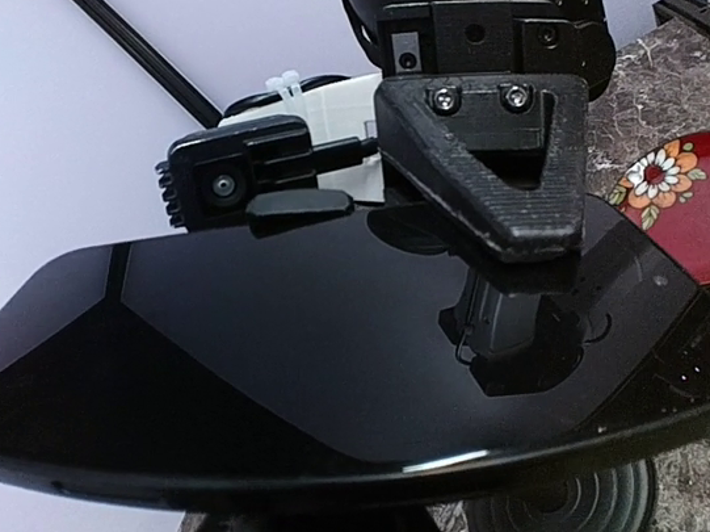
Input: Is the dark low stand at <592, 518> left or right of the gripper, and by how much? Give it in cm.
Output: 14.7 centimetres right
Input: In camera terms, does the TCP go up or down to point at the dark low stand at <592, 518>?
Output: down
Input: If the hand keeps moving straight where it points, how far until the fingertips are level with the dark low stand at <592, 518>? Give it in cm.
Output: 4.0 centimetres
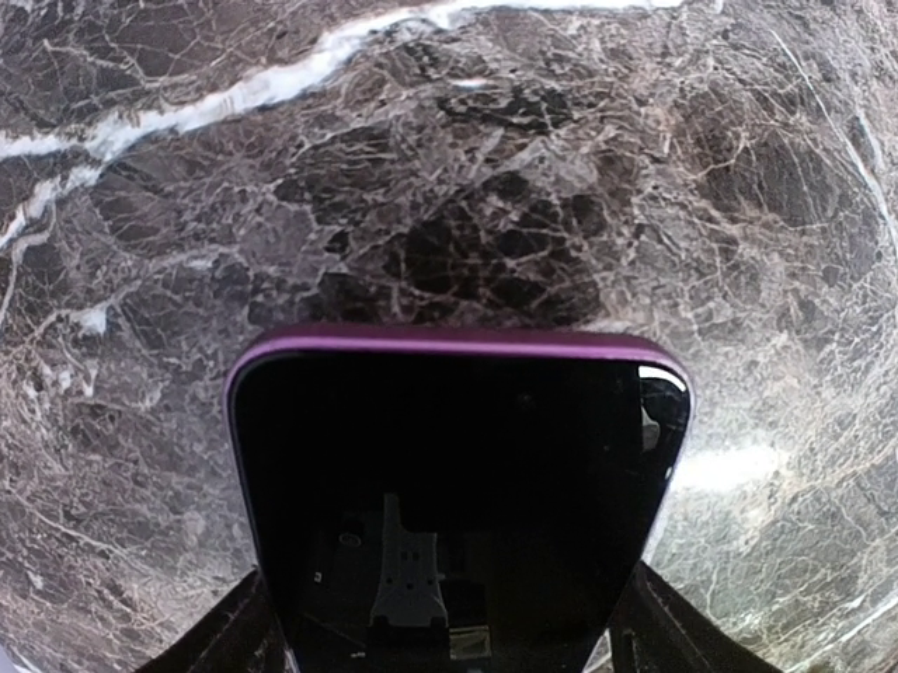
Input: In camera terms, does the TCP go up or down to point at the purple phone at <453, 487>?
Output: up
